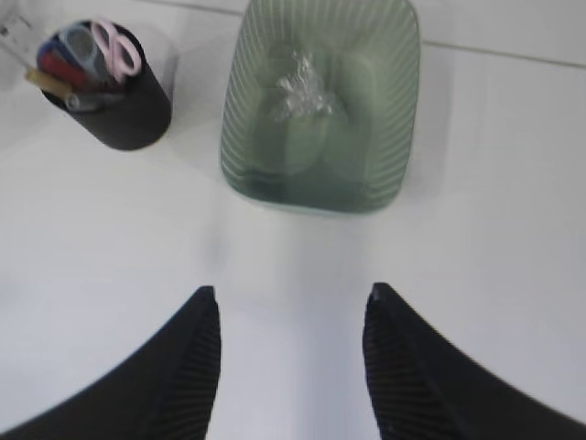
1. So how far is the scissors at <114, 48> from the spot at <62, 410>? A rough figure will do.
around 34 cm
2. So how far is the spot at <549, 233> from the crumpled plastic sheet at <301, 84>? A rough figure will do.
around 28 cm
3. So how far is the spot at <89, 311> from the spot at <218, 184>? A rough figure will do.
around 16 cm
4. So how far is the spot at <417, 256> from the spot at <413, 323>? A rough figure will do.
around 35 cm
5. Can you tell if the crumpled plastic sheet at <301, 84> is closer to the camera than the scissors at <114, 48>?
no
